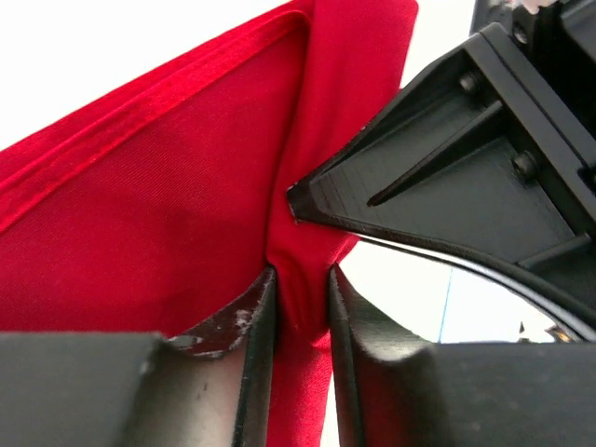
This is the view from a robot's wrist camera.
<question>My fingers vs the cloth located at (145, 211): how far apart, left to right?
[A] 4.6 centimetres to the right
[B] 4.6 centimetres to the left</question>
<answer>B</answer>
